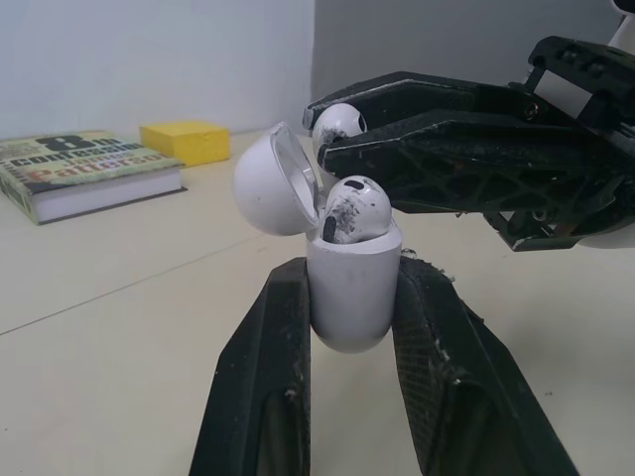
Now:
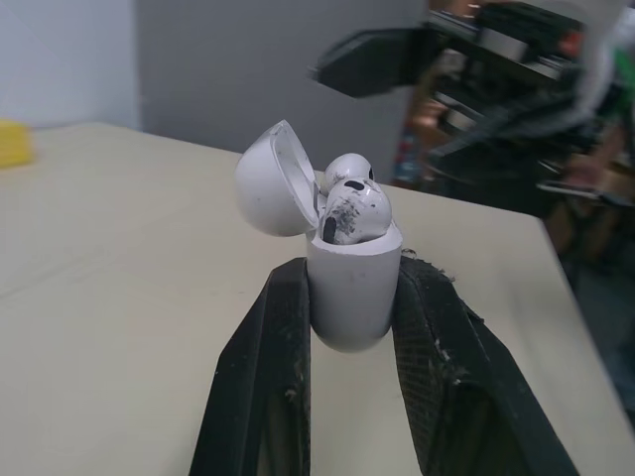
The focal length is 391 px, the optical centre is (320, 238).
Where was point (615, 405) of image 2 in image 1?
out of view
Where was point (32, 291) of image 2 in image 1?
[230, 253]
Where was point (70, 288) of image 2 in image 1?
[256, 255]
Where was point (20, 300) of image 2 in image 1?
[222, 259]
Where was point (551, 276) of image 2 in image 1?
out of view
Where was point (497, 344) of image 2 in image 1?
on the gripper
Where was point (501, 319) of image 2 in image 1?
out of view
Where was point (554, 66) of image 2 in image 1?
out of view
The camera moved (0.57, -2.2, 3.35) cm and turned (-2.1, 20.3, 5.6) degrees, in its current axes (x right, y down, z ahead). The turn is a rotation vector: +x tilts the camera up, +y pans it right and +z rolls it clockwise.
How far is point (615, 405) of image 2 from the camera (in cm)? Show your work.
Match in image 1: out of view, so can't triangulate
Depth ~ 25.3 cm
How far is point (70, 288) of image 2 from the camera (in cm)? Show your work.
Match in image 1: (256, 255)
Lens distortion: small
Without the rotation = (256, 255) rotated by (2.1, -20.3, -5.6) degrees = (100, 256)
Disparity in y = 256 - 288 = -32 px
Pixels from centre = 256 - 238 = 18 px
Depth = (focal length * move down - pixels from centre * move ahead) / disparity = (391 * (-2.2) - 18 * 3.35) / (-32) = (-860.2 - 60.3) / (-32) = -920.5 / (-32) = 28.8 cm
